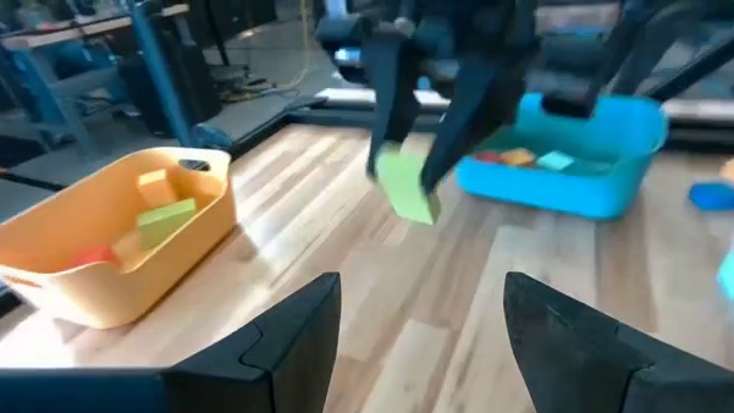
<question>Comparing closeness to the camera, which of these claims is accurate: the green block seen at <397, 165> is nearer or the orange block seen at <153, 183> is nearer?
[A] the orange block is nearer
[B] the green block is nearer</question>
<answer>B</answer>
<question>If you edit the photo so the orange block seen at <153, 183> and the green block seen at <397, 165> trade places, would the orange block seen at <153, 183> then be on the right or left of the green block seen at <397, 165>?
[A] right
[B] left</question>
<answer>A</answer>
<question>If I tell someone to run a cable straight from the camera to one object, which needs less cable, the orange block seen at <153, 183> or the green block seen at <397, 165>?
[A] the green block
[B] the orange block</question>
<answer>A</answer>
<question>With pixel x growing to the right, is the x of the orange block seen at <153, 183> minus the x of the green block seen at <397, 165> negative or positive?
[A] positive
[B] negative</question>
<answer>B</answer>
